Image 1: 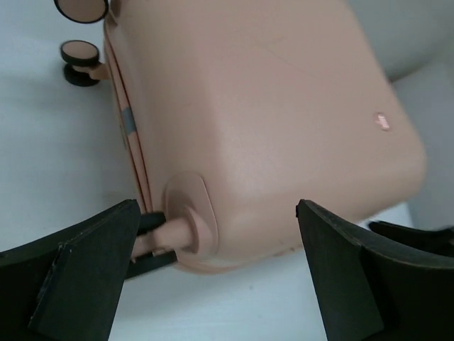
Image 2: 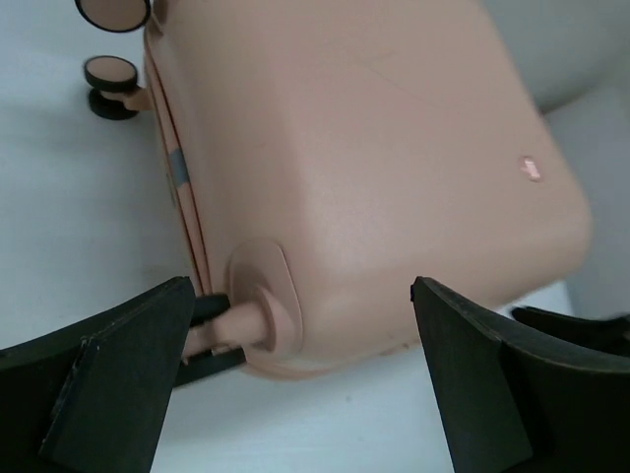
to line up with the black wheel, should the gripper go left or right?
left
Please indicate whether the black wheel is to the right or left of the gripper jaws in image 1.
left
